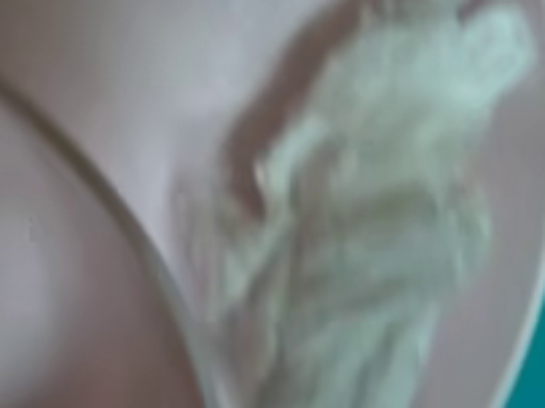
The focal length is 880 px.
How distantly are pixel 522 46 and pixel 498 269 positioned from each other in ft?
0.10

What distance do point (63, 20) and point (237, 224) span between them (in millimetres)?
35

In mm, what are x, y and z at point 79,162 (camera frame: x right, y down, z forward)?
(-26, -6, 118)

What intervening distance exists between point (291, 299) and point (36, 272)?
37mm

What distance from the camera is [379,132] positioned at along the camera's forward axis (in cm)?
11.3

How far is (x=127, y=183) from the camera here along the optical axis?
120 millimetres

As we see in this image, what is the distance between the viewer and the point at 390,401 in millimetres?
126

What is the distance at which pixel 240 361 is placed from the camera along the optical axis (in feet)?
0.39

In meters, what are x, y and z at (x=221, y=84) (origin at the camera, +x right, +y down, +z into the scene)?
(-0.007, -0.015, 0.116)

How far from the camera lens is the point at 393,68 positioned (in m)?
0.11

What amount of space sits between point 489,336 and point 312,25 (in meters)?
0.05

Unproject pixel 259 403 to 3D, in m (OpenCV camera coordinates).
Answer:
(-0.002, 0.027, 0.118)

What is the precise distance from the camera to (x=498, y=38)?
112 millimetres

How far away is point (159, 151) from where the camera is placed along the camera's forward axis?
0.389 feet

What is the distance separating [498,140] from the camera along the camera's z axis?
0.12 metres

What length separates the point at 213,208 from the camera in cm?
11.9

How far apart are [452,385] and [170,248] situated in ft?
0.15

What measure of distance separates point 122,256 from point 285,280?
0.078 feet
